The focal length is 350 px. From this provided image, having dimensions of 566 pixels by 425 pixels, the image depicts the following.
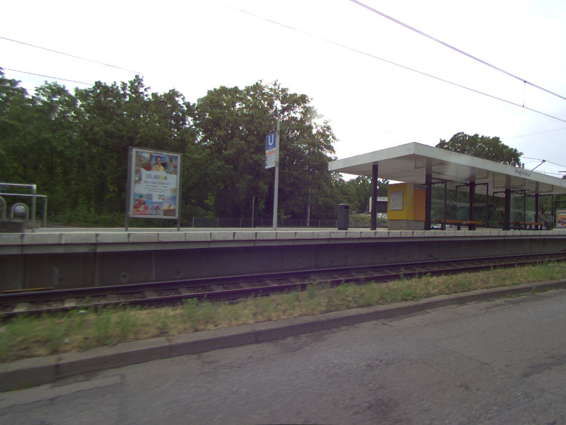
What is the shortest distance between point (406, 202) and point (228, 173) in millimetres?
19013

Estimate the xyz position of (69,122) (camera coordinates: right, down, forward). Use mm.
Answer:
(-21208, -8601, 35415)

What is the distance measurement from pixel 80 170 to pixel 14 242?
32.9 metres

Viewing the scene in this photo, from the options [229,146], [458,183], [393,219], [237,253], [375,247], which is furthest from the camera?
[229,146]

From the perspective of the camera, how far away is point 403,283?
6208mm

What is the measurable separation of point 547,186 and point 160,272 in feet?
68.1

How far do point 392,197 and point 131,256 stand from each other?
1129 cm

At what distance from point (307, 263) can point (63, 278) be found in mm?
6269

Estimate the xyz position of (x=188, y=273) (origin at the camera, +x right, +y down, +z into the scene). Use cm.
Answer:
(-238, 149, 884)

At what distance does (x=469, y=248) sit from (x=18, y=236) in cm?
1548

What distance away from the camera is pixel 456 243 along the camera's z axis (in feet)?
47.3

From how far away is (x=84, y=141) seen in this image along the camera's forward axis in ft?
131

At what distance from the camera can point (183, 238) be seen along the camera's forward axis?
811 cm

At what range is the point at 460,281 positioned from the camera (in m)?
7.00

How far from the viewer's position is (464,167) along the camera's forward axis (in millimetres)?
14885

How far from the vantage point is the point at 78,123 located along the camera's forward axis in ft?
119

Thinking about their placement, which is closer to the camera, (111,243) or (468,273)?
(111,243)

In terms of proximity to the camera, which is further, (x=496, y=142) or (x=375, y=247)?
(x=496, y=142)

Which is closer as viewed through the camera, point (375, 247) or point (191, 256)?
point (191, 256)

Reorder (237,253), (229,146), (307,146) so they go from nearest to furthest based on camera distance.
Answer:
(237,253), (307,146), (229,146)

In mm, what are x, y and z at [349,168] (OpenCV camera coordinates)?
(3120, -1993, 16210)

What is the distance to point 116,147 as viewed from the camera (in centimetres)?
3261

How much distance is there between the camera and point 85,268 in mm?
7721
